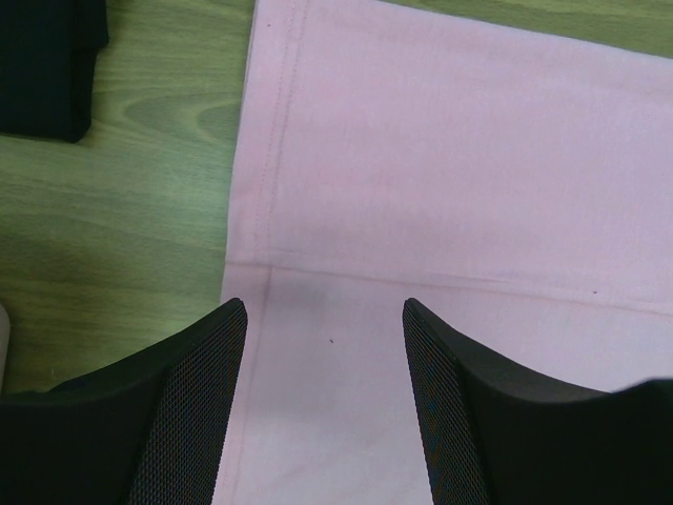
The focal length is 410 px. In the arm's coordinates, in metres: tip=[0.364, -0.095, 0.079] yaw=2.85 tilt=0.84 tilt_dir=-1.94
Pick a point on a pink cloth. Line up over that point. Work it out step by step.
Pink cloth: at (475, 168)
Spot straight below the gripper: (317, 283)
Error right in the image ≈ 0.085 m
Error up in the image ≈ 0.059 m
Image right, in the arm's axes = (cos(yaw), sin(yaw)) = (cos(2.85), sin(2.85)) = (-0.958, 0.287)
Image up, in the arm's axes = (-sin(yaw), cos(yaw)) = (-0.287, -0.958)
Move = error right × image right + error up × image up = 0.085 × (-0.958, 0.287) + 0.059 × (-0.287, -0.958) = (-0.098, -0.032) m
Target = tip + move = (0.364, -0.095) + (-0.098, -0.032) = (0.266, -0.127) m
Distance to move = √((-0.098)² + (-0.032)²) = 0.103 m
Lined up before moving (within 0.02 m)? 0.103 ≥ 0.02, so no
